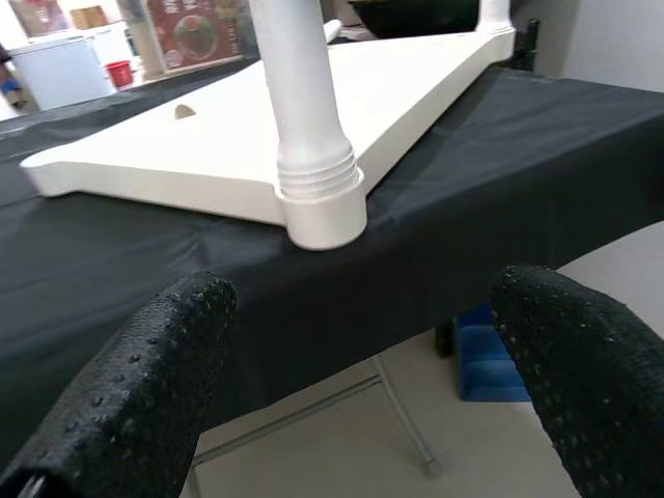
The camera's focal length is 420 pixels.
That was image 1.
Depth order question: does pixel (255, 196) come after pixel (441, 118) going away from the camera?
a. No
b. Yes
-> a. No
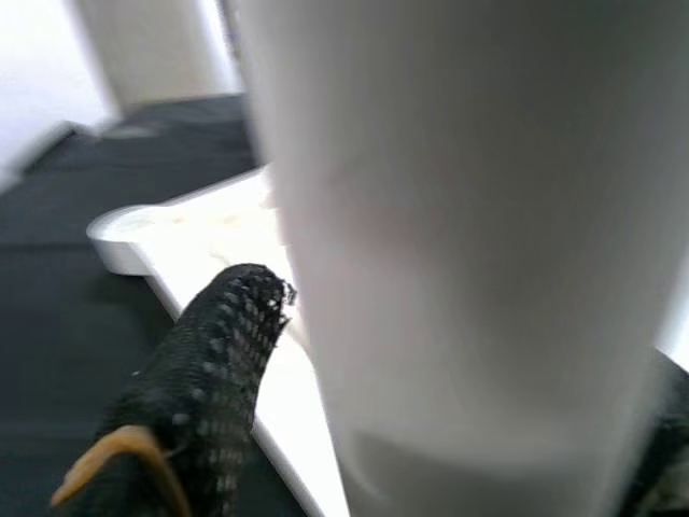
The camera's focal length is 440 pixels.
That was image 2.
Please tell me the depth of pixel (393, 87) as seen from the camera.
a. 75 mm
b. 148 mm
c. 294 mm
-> a. 75 mm
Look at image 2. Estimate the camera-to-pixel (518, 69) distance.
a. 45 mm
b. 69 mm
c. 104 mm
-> b. 69 mm
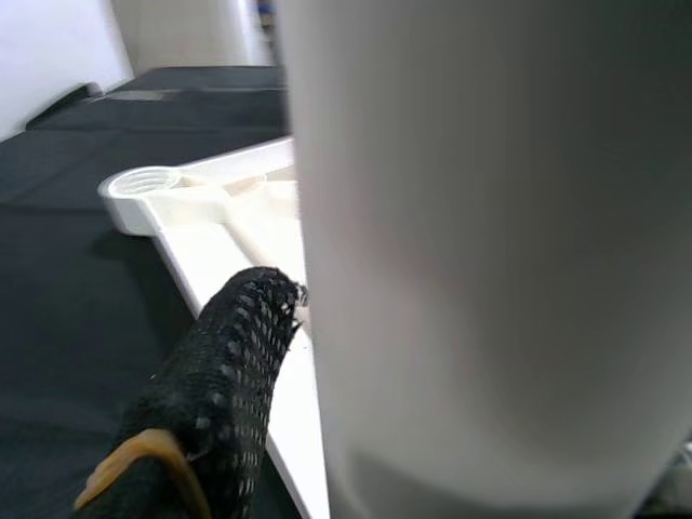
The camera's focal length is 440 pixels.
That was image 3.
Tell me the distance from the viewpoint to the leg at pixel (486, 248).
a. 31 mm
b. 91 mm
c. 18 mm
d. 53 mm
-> d. 53 mm
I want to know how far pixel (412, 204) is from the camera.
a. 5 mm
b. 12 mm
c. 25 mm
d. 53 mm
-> d. 53 mm
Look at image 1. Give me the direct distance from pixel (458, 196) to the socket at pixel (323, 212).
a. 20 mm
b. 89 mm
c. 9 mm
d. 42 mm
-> b. 89 mm
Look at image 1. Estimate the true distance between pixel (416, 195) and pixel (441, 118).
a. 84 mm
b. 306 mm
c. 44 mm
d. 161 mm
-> d. 161 mm
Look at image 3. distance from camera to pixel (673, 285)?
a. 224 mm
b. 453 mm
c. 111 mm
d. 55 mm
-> d. 55 mm
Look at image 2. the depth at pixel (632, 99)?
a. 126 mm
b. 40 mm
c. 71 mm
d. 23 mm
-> c. 71 mm
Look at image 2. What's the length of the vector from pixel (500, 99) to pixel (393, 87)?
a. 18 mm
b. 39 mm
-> a. 18 mm
